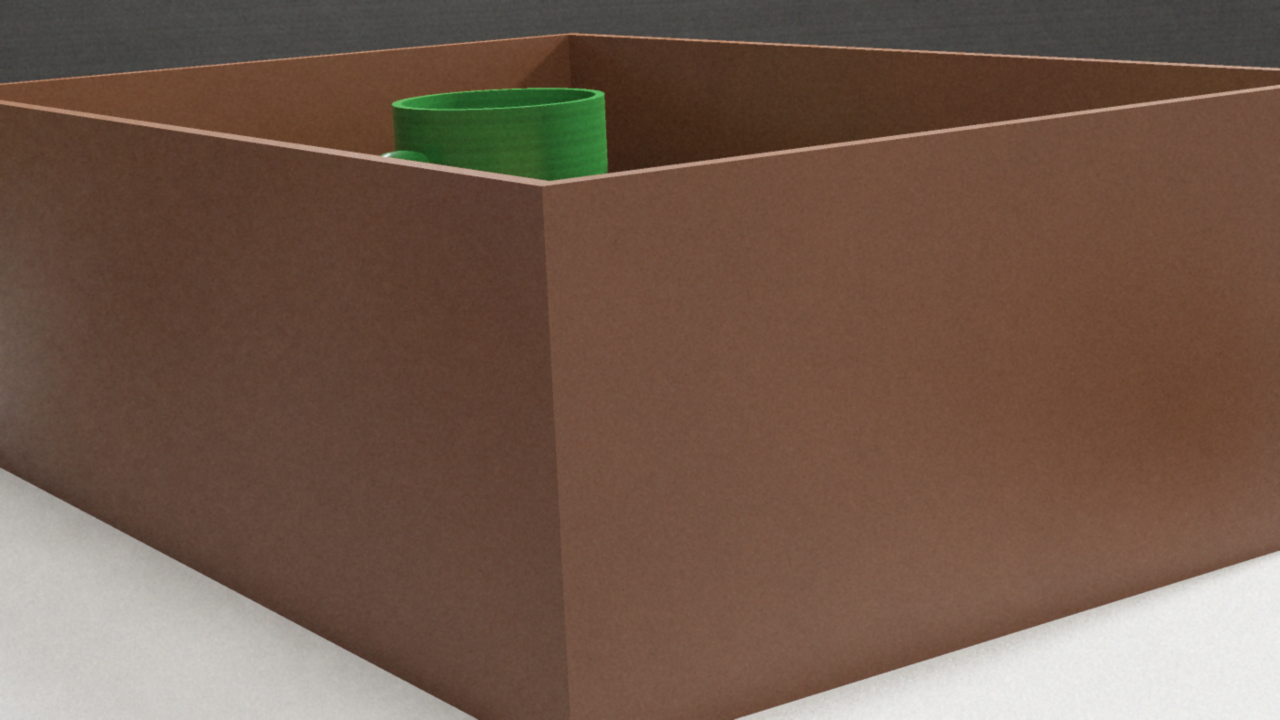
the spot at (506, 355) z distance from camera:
0.452 m
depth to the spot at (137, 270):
0.604 m
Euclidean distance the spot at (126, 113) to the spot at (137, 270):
0.185 m
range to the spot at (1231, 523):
0.566 m
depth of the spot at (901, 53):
0.719 m
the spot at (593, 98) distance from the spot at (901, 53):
0.106 m
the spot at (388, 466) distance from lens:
0.502 m
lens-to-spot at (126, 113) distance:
0.774 m
